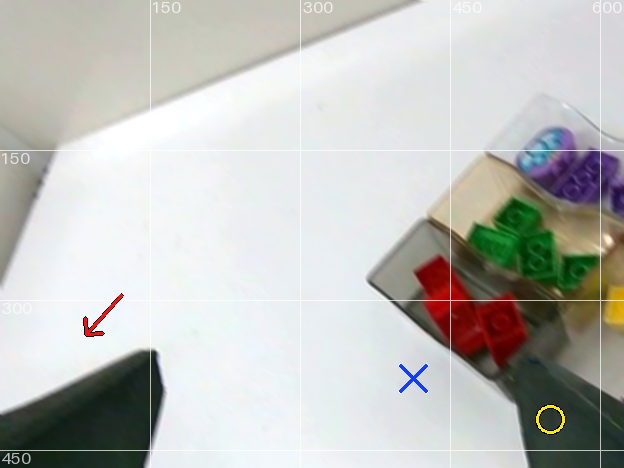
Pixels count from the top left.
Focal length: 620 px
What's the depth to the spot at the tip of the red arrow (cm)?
83.7 centimeters
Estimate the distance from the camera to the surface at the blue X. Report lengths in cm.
55.4 centimeters
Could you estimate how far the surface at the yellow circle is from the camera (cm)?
11.6 centimeters
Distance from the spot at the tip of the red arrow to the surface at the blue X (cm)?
48.3 centimeters
